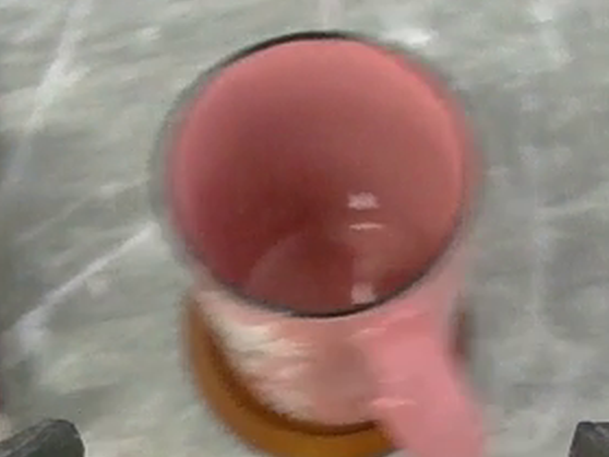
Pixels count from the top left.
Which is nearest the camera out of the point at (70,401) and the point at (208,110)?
the point at (208,110)

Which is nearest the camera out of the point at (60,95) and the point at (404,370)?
the point at (404,370)

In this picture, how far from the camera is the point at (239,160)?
12 inches

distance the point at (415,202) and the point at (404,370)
3 inches

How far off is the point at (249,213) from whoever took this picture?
13 inches

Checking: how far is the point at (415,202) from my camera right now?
12 inches

